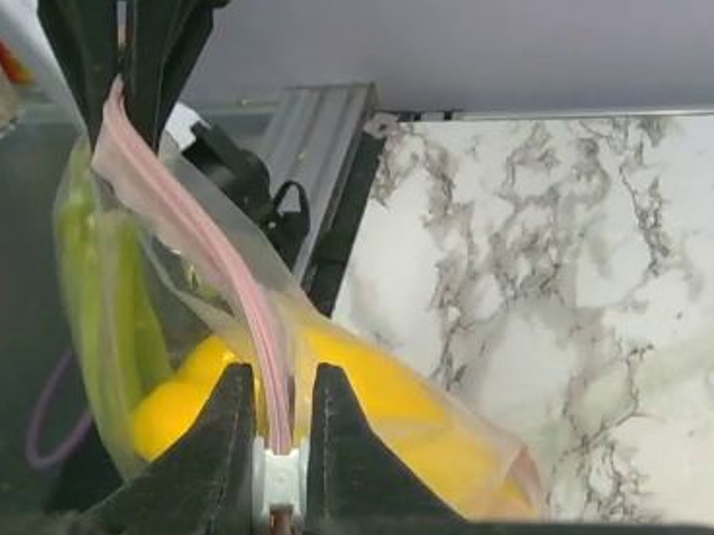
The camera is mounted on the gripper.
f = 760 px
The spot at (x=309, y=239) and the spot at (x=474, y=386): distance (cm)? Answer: Roughly 19.6 cm.
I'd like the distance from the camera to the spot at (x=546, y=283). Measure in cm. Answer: Looks like 54.9 cm.
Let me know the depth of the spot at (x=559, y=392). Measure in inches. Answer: I'd say 19.1 in.
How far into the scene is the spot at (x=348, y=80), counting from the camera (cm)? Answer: 76.5 cm or so.
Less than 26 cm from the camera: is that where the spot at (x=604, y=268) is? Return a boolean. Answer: false
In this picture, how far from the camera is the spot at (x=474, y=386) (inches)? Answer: Roughly 19.7 in.
